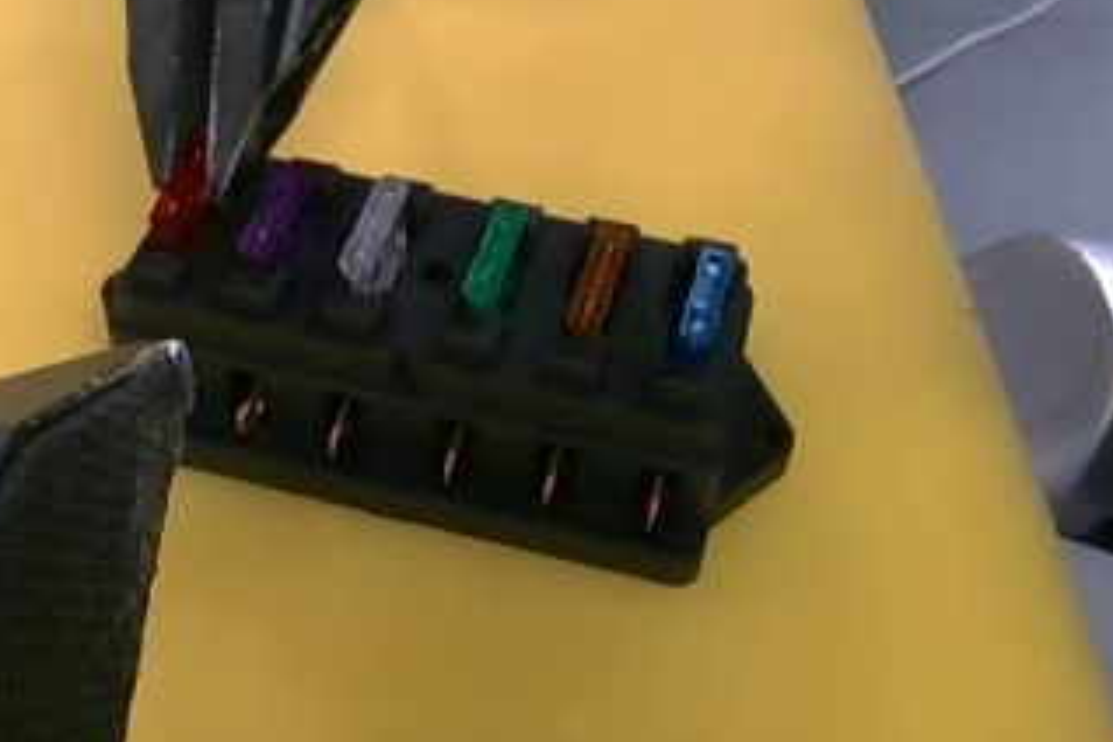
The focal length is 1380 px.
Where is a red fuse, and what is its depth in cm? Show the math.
Position in the image: (173, 218)
Edge pixels: (162, 246), (205, 158)
Size in pixels = sqrt((205 - 162)**2 + (246 - 158)**2) = 98 px
True size ~ 1.4 cm
Distance = focal length * true size / size in pixels = 1380 * 1.4 / 98 = 19.7 cm
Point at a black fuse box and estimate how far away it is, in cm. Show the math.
Position in the image: (407, 404)
Edge pixels: (116, 275), (793, 440)
Size in pixels = sqrt((793 - 116)**2 + (440 - 275)**2) = 697 px
True size ~ 10.5 cm
Distance = focal length * true size / size in pixels = 1380 * 10.5 / 697 = 20.8 cm
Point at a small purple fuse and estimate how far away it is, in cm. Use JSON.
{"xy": [274, 229], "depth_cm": 20.0}
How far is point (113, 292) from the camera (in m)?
0.202
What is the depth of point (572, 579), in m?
0.208
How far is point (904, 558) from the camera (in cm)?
21.2
